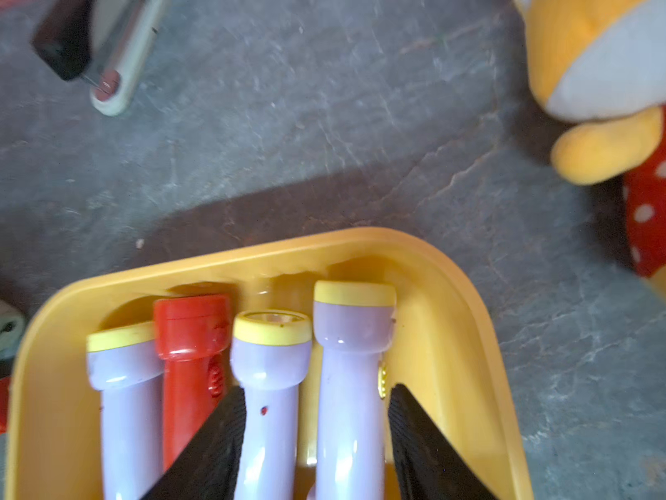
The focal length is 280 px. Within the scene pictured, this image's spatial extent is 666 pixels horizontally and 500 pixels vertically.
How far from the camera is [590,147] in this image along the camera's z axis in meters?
0.139

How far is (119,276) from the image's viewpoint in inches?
5.57

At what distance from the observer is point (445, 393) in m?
0.170

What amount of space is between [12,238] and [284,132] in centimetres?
27.2

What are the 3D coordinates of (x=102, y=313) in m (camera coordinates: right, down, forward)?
(-0.148, 0.037, 0.168)

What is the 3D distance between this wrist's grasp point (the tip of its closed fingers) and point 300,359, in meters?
0.057

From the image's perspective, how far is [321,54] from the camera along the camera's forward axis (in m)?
0.216

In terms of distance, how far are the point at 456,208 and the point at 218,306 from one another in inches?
6.34

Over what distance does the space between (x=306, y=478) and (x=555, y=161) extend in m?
0.217

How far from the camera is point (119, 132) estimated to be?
23.5cm

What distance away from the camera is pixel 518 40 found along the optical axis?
196 millimetres

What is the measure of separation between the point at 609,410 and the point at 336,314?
154mm

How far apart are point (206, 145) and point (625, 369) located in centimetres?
30.1

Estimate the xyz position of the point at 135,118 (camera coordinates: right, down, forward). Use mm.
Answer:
(-177, -110, 235)

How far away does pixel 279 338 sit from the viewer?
0.145 meters

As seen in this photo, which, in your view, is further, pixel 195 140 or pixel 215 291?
pixel 195 140

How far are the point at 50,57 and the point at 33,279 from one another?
17.1 centimetres

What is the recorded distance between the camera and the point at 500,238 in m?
0.181

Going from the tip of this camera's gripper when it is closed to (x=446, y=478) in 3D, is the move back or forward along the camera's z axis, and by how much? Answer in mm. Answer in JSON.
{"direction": "back", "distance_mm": 32}

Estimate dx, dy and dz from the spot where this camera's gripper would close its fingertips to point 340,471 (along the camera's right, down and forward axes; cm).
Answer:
(1.0, 5.3, 4.6)

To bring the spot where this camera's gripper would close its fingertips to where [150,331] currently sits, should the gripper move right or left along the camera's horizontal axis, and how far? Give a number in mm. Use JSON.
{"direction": "left", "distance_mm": 109}

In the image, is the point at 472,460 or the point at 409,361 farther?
the point at 409,361

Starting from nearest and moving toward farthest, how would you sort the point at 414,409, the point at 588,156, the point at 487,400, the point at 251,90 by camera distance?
1. the point at 414,409
2. the point at 487,400
3. the point at 588,156
4. the point at 251,90

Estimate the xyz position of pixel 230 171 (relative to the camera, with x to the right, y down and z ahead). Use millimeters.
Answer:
(-81, -58, 214)

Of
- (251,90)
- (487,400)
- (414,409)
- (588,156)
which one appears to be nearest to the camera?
(414,409)

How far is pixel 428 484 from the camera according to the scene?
0.232ft

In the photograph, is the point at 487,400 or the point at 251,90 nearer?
the point at 487,400
